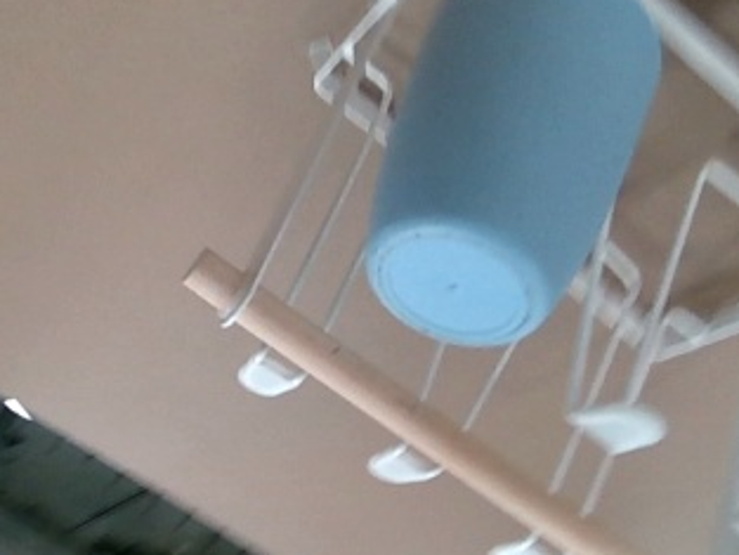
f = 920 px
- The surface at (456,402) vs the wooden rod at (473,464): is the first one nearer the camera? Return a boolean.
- False
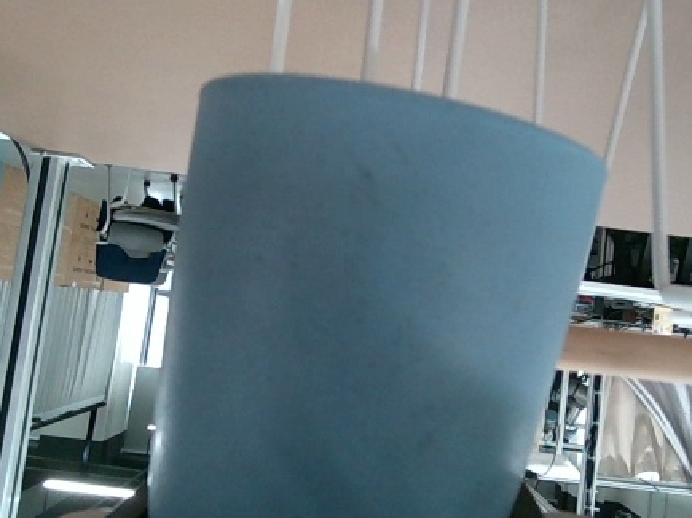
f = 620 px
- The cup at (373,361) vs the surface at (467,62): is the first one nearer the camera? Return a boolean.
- True
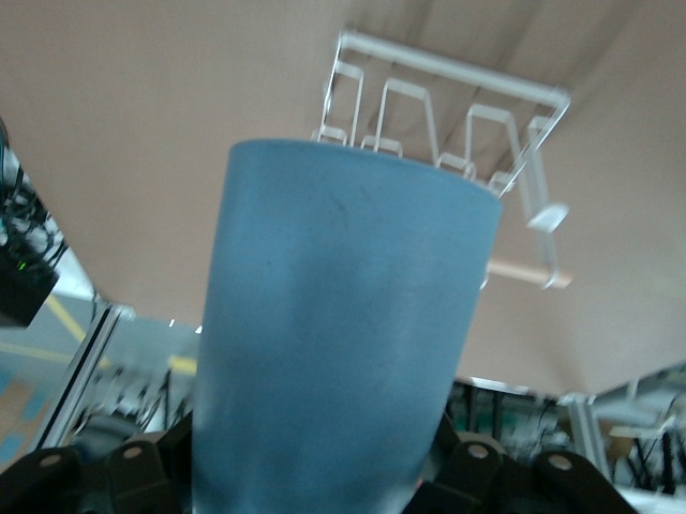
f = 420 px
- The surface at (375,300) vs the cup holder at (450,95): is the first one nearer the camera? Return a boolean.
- True
